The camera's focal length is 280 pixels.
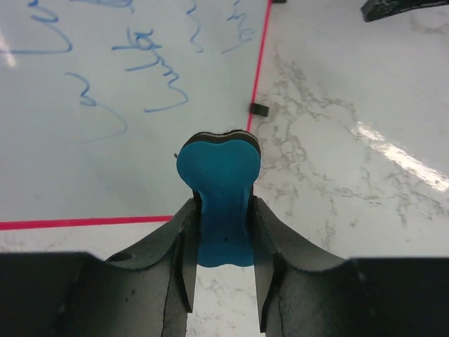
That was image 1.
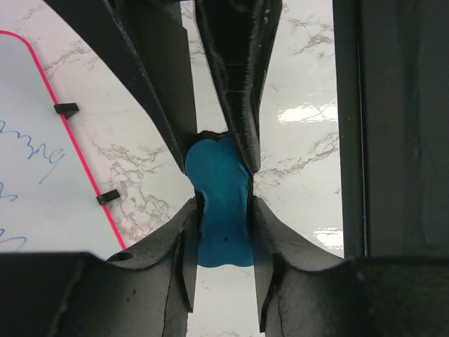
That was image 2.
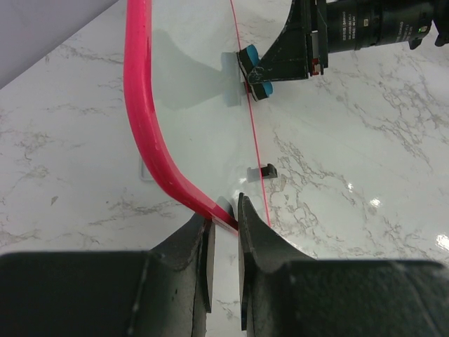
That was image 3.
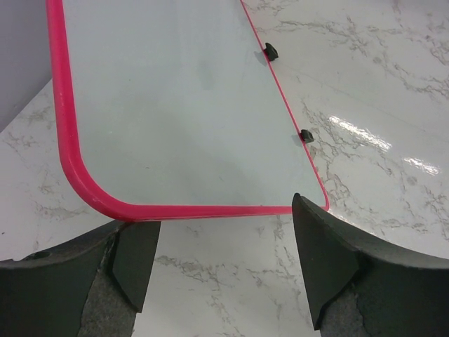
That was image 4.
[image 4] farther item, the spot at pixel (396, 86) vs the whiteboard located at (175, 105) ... the spot at pixel (396, 86)
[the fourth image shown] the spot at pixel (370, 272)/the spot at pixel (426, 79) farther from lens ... the spot at pixel (426, 79)
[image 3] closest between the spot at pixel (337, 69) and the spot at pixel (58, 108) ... the spot at pixel (58, 108)
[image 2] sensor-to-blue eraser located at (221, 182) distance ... 125mm
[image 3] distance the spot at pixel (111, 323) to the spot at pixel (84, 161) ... 373mm
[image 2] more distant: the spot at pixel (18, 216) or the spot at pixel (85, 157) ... the spot at pixel (85, 157)
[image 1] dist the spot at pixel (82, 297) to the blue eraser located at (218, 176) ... 88mm
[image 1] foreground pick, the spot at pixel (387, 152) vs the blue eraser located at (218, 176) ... the blue eraser located at (218, 176)
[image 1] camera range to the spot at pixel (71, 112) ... 199mm
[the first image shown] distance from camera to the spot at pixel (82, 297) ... 39mm
